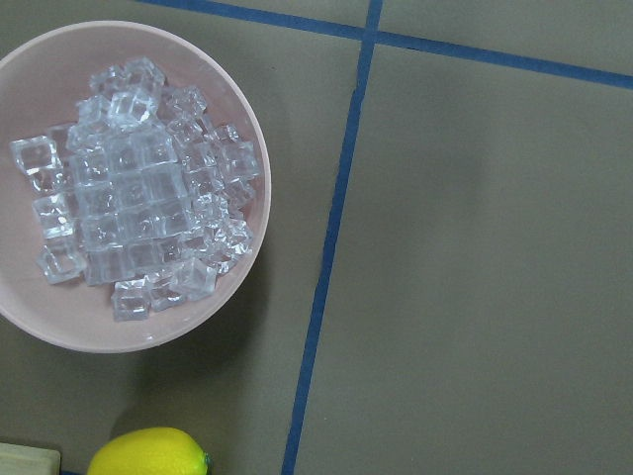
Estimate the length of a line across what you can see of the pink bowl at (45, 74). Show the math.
True span ~ 19.7 cm
Edge pixels: (135, 24), (135, 349)
Apparent span = 349 - 24 = 325 px
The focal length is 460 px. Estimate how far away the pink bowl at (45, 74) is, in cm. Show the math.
Distance from the camera = focal length * true span / apparent span = 460 * 19.7 / 325 = 27.9 cm
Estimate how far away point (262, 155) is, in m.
0.278
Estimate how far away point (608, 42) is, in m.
0.362
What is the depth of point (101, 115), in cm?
31.2
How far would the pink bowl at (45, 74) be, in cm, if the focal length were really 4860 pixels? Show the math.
Distance from the camera = focal length * true span / apparent span = 4860 * 19.7 / 325 = 294.6 cm
